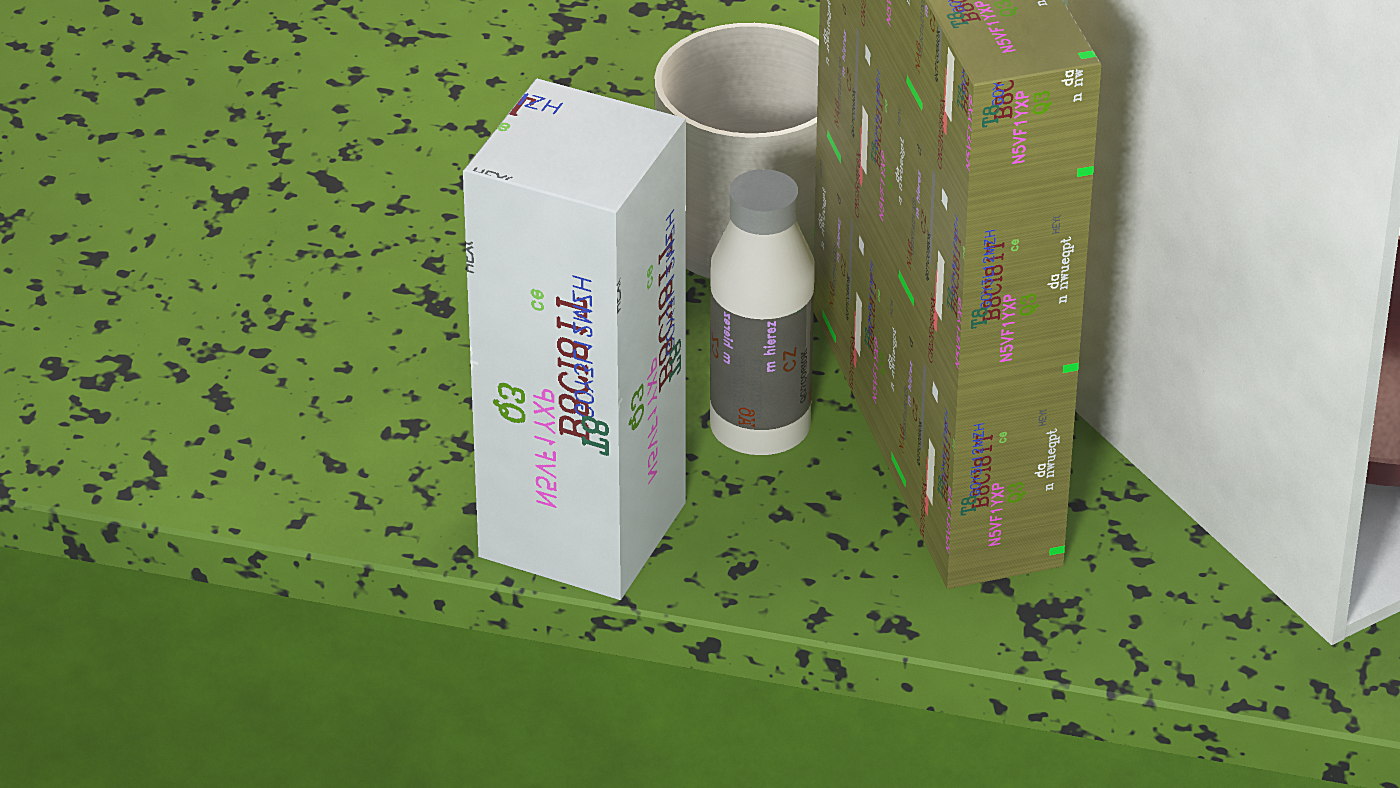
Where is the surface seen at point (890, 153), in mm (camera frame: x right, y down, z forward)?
(81, -103, 1882)

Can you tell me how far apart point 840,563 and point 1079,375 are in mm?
152

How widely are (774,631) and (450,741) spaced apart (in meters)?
1.031

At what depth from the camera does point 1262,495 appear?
6.230 feet

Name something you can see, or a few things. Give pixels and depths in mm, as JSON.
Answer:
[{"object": "box", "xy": [959, 259], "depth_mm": 1808}]

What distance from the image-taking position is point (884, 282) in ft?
6.331

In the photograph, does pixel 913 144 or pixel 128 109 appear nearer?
pixel 913 144

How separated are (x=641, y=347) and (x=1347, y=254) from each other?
0.975 feet

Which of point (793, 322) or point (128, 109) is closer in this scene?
point (793, 322)

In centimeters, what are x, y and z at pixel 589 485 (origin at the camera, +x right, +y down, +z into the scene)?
(-4.7, 3.9, 187.8)

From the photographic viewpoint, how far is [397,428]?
2.001 metres

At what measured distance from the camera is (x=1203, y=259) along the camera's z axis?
187.1 centimetres

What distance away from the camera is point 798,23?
7.354ft

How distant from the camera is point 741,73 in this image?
83.01 inches

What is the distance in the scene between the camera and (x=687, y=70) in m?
2.092

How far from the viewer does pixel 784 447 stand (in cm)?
198.8

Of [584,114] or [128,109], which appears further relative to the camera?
[128,109]

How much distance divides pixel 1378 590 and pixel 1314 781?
0.988 m
